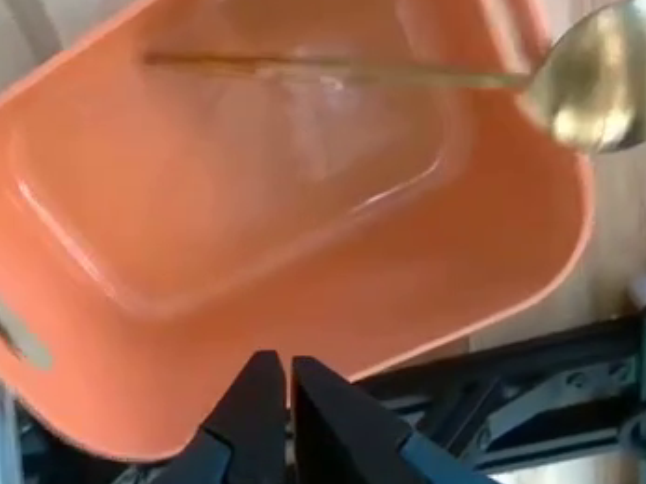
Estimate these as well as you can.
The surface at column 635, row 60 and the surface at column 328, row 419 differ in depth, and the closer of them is the surface at column 328, row 419.
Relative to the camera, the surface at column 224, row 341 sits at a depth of 253 millimetres.
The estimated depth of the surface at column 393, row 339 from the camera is 216 millimetres.
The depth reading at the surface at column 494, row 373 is 312 millimetres.
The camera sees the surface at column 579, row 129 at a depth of 163 millimetres.
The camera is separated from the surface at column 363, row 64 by 243 millimetres.
